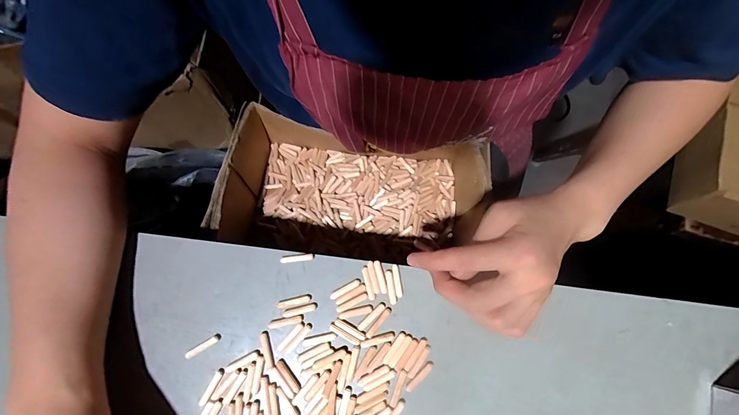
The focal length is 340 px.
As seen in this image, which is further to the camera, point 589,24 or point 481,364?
point 481,364

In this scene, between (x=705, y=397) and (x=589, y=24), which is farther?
(x=705, y=397)

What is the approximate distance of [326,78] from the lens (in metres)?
0.270

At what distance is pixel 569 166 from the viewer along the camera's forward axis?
105.8 cm

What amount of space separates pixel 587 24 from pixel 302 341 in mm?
323

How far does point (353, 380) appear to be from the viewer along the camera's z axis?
0.290m

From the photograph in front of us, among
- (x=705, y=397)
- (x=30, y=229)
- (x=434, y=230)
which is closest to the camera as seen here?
(x=30, y=229)

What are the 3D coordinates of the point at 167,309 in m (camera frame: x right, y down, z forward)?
(-0.183, 0.092, 0.306)

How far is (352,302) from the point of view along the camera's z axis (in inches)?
11.99

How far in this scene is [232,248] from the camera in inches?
12.49

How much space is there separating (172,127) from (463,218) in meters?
0.611

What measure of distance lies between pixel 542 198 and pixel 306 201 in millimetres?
294

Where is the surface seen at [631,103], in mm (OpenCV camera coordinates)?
(254, -101, 336)

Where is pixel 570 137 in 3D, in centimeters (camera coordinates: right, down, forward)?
(61.4, -21.5, 105.8)

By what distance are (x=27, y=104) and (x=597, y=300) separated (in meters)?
0.524

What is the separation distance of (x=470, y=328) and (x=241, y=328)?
0.204 m

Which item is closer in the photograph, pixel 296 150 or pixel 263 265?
pixel 263 265

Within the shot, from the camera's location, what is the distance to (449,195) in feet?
1.577

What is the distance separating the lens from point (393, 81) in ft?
0.871

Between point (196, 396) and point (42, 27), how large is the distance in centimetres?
30.4

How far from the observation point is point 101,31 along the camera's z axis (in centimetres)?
24.5

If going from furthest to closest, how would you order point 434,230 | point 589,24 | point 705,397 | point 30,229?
point 434,230 → point 705,397 → point 30,229 → point 589,24

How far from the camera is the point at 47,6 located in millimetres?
229
